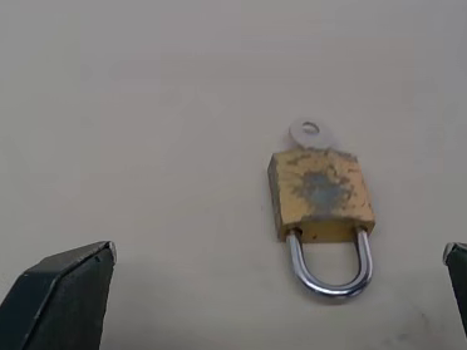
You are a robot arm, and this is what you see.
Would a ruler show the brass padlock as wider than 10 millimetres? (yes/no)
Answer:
yes
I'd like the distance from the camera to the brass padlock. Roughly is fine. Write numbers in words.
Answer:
one hundred twenty-four millimetres
